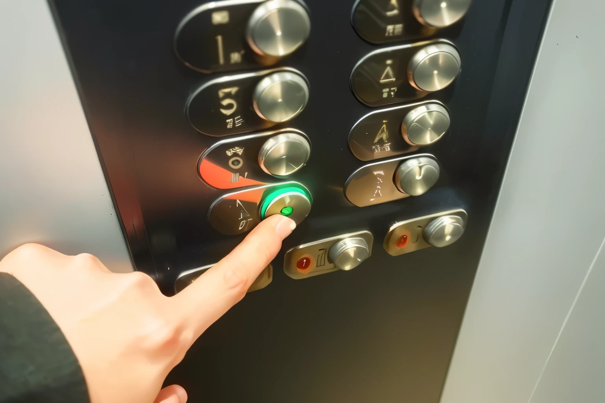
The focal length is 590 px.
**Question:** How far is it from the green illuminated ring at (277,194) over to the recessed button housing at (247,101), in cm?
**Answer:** The green illuminated ring at (277,194) and the recessed button housing at (247,101) sit about 6.2 cm from each other.

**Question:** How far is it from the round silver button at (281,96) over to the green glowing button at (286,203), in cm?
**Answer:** The round silver button at (281,96) and the green glowing button at (286,203) sit about 6.8 cm from each other.

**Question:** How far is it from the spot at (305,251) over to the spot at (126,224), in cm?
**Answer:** The spot at (305,251) and the spot at (126,224) sit about 11.3 cm from each other.

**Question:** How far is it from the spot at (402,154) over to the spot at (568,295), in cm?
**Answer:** The spot at (402,154) and the spot at (568,295) sit about 21.0 cm from each other.

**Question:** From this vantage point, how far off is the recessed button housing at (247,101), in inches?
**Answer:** The recessed button housing at (247,101) sits 11.7 in from the camera.

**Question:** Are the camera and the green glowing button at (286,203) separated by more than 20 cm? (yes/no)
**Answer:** yes

